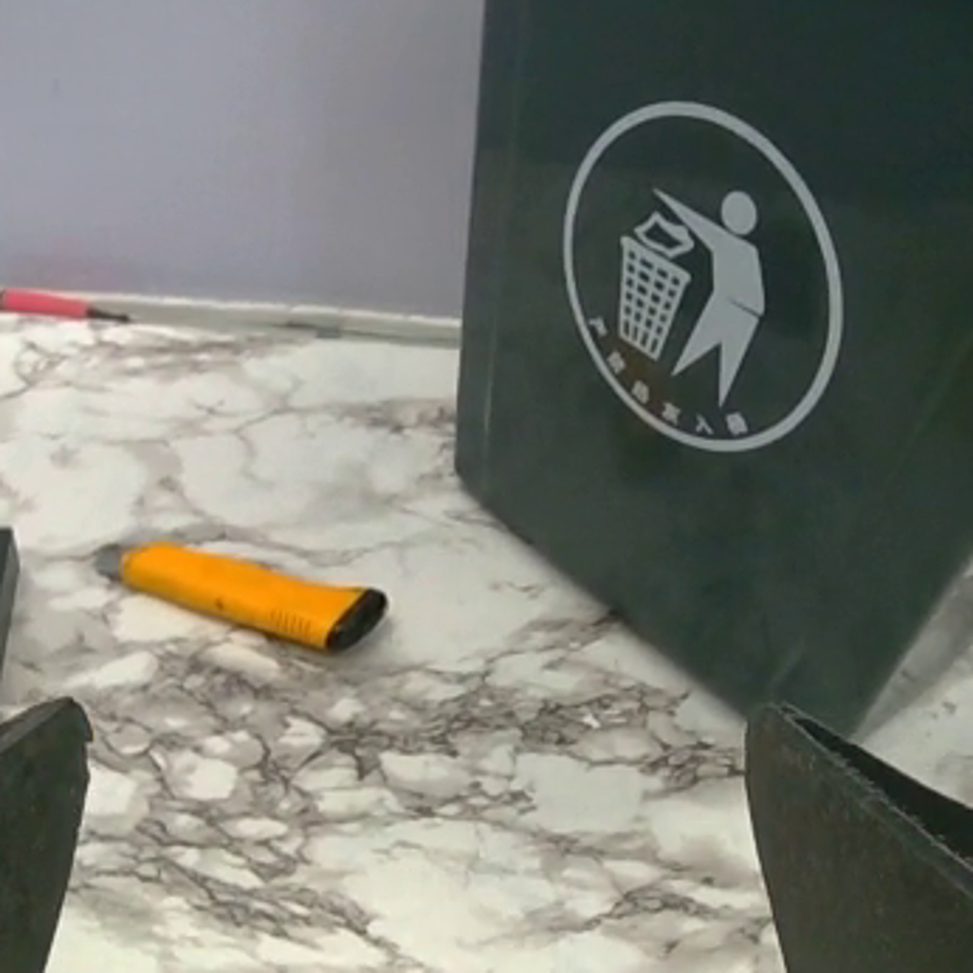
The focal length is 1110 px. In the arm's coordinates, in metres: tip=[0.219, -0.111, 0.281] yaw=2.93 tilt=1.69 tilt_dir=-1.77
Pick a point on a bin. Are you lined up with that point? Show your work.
Bin: pixel (881, 201)
Where the gripper would land if it went straight down: below the picture
Error right in the picture ≈ 0.140 m
Error up in the picture ≈ 0.238 m
Picture right, in the arm's axes = (cos(yaw), sin(yaw)) = (cos(2.93), sin(2.93)) = (-0.978, 0.210)
Picture up, in the arm's axes = (-sin(yaw), cos(yaw)) = (-0.210, -0.978)
Move = error right * picture right + error up * picture up = 0.140 * (-0.978, 0.210) + 0.238 * (-0.210, -0.978) = (-0.187, -0.203) m
Goal = tip + move = (0.219, -0.111) + (-0.187, -0.203) = (0.032, -0.314) m
Distance to move = sqrt((-0.187)^2 + (-0.203)^2) = 0.276 m
Lined up (within 0.02 m)? 0.276 >= 0.02, so no
